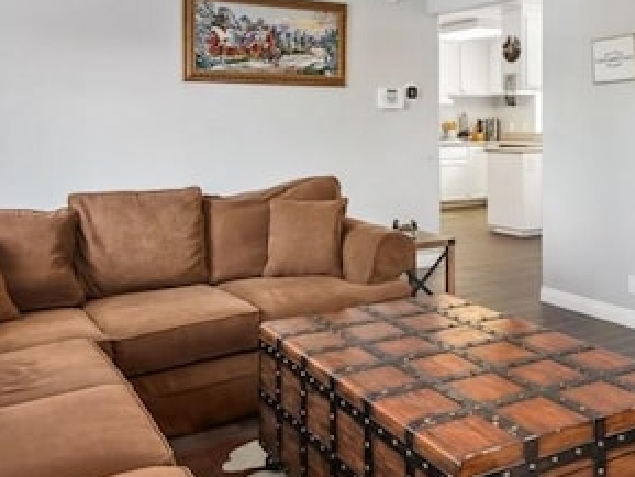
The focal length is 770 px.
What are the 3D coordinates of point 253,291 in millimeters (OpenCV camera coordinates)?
(-262, 222, 3544)

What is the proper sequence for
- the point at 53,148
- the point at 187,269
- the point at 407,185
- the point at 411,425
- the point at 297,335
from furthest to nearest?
the point at 407,185
the point at 53,148
the point at 187,269
the point at 297,335
the point at 411,425

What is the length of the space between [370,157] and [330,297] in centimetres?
255

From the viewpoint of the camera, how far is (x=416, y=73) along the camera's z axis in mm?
5885

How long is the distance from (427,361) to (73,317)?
156cm

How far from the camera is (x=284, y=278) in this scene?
149 inches

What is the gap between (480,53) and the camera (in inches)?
395

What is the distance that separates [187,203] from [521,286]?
2711 millimetres

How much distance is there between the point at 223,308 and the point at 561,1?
2.89m

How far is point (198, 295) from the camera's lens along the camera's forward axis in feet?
11.5

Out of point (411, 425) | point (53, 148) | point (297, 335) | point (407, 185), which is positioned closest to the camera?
point (411, 425)

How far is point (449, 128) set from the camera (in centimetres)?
1048

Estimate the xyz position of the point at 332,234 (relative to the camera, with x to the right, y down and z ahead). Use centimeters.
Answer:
(9, -3, 385)

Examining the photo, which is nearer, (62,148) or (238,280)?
(238,280)

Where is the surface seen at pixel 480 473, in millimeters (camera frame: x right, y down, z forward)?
(352, 498, 1673)

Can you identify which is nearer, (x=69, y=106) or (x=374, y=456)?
(x=374, y=456)

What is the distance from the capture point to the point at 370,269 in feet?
11.9

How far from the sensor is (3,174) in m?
4.76

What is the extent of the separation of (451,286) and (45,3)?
290cm

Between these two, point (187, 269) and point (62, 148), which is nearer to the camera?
point (187, 269)

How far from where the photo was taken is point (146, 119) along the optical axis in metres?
5.07

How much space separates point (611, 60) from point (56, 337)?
3191 mm

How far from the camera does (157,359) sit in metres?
3.07
